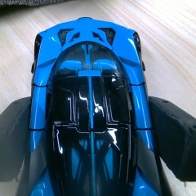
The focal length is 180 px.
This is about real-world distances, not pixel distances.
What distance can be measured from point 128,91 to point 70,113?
2.9 cm

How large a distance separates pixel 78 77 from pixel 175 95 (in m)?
0.08

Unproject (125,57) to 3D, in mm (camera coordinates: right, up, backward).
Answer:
(14, 21, -94)

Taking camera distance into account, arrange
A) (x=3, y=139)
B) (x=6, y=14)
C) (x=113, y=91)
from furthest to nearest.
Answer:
(x=6, y=14) > (x=113, y=91) > (x=3, y=139)

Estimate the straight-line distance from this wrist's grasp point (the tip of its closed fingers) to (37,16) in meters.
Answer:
0.10

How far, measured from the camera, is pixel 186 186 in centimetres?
9.0

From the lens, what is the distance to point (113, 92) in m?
0.08

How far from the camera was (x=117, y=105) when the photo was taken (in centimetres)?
7.7

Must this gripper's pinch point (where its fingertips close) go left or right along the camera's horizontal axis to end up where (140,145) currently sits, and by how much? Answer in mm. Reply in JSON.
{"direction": "right", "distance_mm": 24}

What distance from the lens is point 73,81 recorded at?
7.8cm

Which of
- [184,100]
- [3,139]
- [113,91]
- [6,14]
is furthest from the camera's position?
[6,14]

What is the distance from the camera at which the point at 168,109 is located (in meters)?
0.08

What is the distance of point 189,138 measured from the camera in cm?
6.6

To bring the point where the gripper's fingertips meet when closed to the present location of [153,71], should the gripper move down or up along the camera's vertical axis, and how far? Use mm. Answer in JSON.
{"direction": "up", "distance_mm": 25}

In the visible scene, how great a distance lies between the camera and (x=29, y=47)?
13.9 cm

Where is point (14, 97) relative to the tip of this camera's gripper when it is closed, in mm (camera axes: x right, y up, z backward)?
(-51, 7, -7)

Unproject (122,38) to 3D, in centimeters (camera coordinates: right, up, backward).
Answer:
(1.3, 3.2, -10.0)

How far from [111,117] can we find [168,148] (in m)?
0.03

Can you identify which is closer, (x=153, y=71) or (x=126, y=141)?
(x=126, y=141)

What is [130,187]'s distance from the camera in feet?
0.22

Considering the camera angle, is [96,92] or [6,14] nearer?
[96,92]

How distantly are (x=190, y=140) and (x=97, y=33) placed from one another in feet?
0.23

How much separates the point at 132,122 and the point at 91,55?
0.130 ft

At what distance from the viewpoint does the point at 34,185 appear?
6.4cm

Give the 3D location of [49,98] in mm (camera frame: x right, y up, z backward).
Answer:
(-22, 0, -80)

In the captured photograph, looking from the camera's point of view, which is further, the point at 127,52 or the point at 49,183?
the point at 127,52

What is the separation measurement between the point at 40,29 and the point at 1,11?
0.159ft
